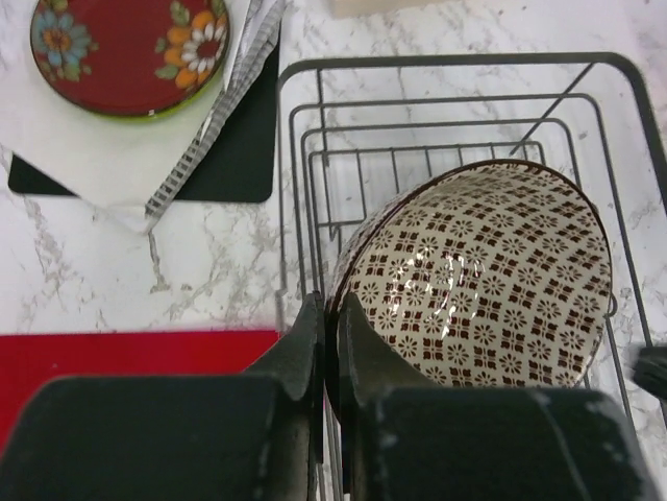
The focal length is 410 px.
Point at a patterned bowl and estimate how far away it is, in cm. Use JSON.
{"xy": [121, 57], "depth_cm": 34.2}
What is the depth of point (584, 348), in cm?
16.2
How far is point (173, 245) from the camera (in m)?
0.338
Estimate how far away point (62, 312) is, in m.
0.320
